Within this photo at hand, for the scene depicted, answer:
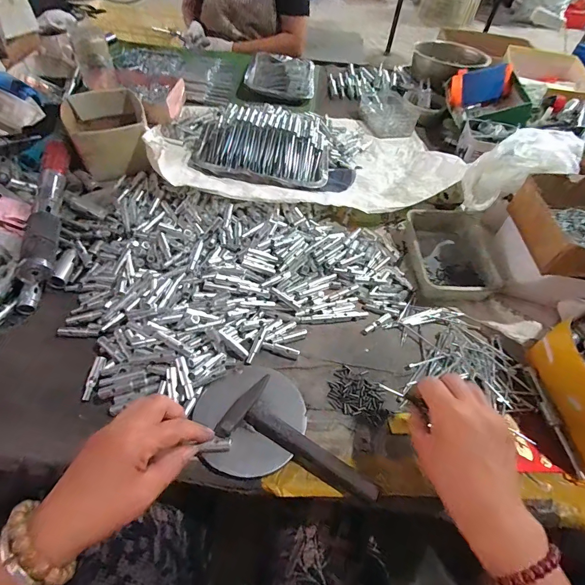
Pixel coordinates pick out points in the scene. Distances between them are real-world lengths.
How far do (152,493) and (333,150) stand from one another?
0.749m

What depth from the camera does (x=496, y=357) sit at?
0.499 meters

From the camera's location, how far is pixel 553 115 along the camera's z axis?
0.820 m

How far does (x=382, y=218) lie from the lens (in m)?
0.680

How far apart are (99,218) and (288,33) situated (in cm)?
106.6

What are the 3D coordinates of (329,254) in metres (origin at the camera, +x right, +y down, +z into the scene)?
(0.058, -0.061, 0.563)

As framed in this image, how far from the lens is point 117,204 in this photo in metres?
0.610

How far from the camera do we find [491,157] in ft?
1.679

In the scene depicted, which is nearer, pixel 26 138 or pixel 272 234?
pixel 272 234

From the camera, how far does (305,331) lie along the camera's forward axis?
0.503 meters

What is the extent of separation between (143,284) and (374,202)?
1.384 feet

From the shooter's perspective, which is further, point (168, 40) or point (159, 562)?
point (168, 40)

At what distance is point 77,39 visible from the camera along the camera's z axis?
25.84 inches

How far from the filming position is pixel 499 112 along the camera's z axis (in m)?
0.828

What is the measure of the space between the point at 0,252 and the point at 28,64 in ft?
2.095

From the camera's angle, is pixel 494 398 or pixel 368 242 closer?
pixel 494 398

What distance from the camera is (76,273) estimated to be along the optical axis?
0.530m

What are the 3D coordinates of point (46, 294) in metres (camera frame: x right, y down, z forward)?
(-0.349, 0.003, 0.505)

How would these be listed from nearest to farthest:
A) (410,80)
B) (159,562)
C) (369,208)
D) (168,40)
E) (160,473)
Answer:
(160,473) < (159,562) < (369,208) < (410,80) < (168,40)

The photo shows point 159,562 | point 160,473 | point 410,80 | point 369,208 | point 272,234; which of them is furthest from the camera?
point 410,80

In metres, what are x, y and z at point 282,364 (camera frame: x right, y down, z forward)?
(-0.014, 0.096, 0.469)

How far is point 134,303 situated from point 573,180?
676 millimetres

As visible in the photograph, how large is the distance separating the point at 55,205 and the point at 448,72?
1074 mm
